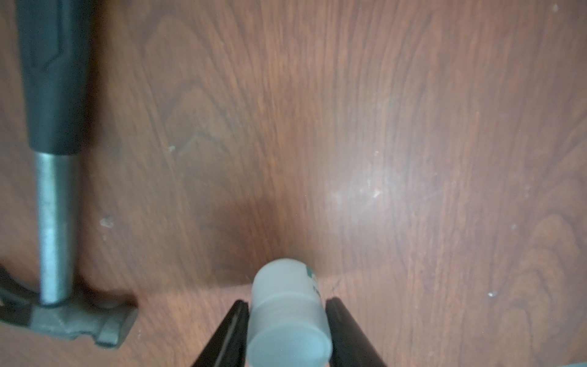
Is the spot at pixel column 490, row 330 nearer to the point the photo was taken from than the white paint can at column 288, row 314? no
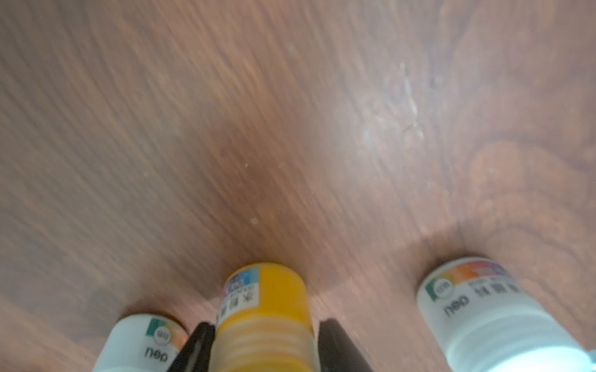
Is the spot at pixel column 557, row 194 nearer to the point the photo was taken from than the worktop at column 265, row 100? no
